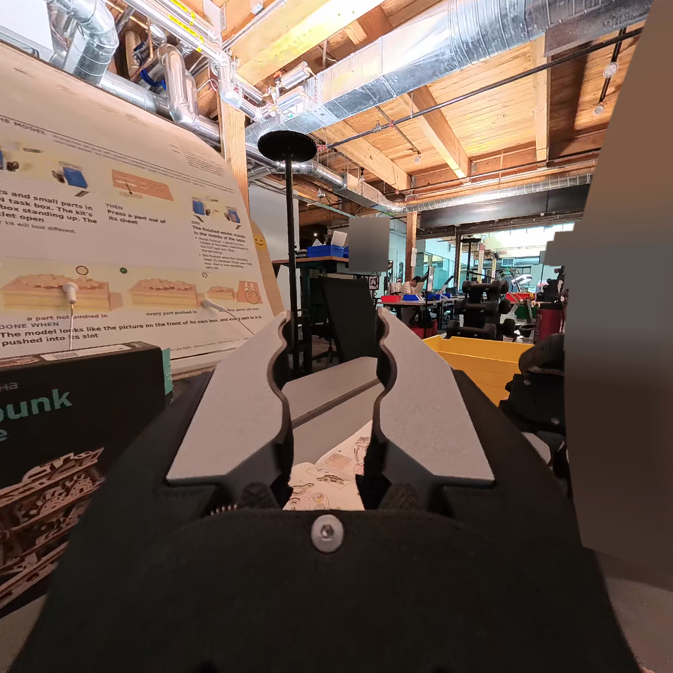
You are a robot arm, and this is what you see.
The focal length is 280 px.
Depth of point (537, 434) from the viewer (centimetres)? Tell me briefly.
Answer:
27.5 centimeters.
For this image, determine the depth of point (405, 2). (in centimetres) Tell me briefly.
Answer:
It's 253.5 centimeters away.
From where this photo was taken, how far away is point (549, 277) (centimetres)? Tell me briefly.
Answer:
Its depth is about 494.3 centimeters.
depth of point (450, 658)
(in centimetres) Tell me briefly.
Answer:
3.8 centimeters, roughly.
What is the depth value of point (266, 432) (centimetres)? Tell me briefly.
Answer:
It's roughly 7.3 centimeters from the lens.
